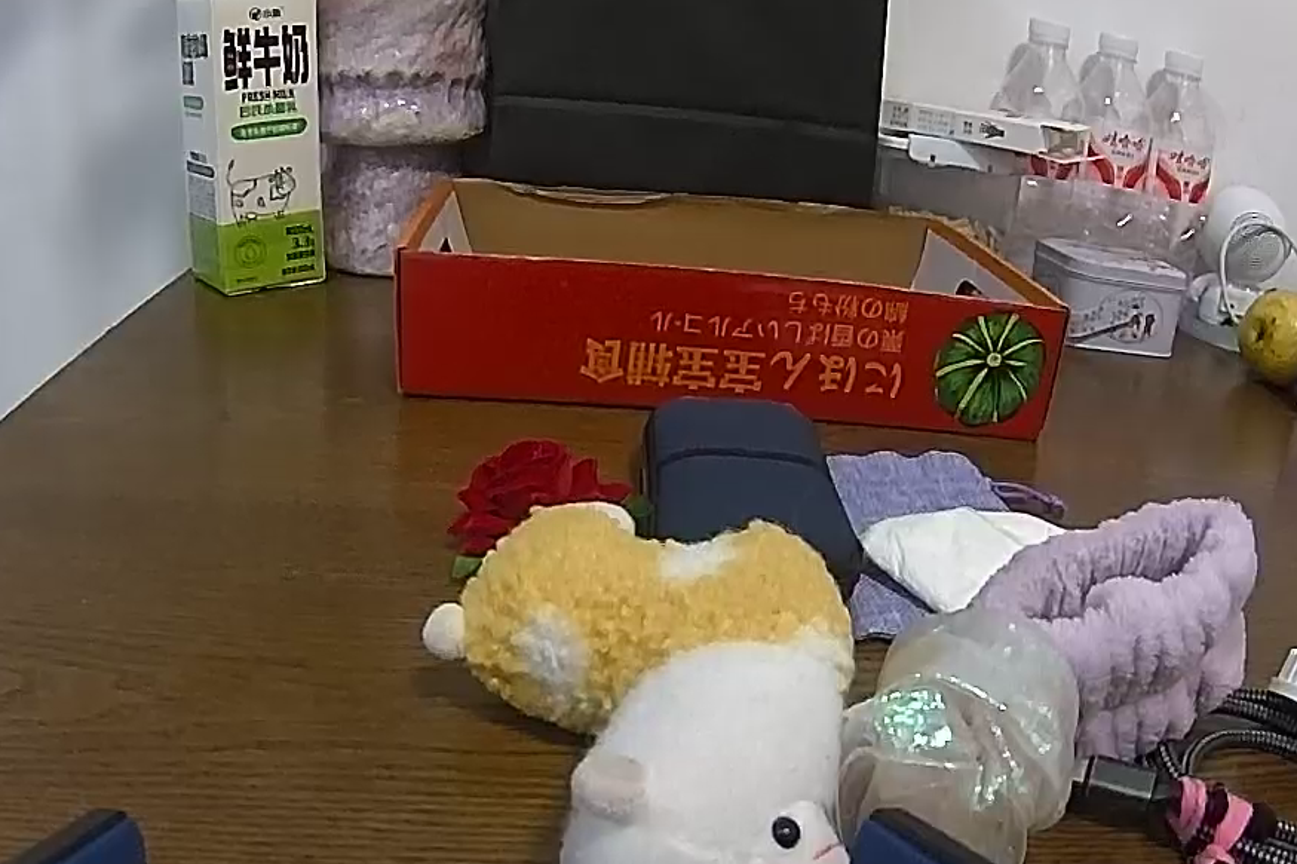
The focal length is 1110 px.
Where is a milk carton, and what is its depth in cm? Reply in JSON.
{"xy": [245, 21], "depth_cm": 62.7}
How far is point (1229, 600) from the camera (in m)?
0.25
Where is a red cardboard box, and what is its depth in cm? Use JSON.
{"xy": [524, 296], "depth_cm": 50.3}
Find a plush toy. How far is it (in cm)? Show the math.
Pixel: (575, 604)
Endpoints: (424, 645), (829, 574)
Size in pixels = √((829 - 424)² + (645 - 574)²) = 411 px
True size ≈ 10.8 cm
Distance = focal length × true size / size in pixels = 1110 × 10.8 / 411 = 29.2 cm
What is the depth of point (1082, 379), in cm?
62.9
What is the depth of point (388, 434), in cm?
49.4
